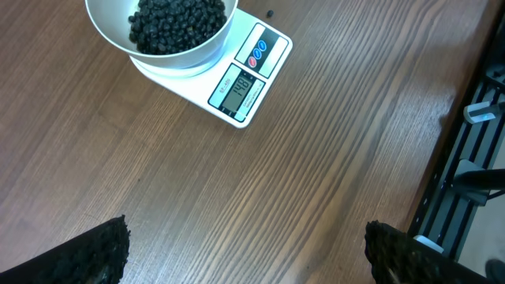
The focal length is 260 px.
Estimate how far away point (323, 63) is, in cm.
38.3
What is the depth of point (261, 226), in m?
0.34
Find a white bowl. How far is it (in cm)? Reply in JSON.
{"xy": [109, 12], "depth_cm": 29.6}
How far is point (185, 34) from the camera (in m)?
0.32
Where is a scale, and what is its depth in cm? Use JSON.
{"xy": [225, 85], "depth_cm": 34.6}
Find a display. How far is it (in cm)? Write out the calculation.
Pixel: (242, 84)
Edges: (228, 109), (246, 78)
Span in the image = √((246 − 228)² + (109 − 78)²) = 36 px
Physical span ≈ 5.0 cm
Depth = focal length × physical span / span in the image = 260 × 5.0 / 36 = 36.1 cm
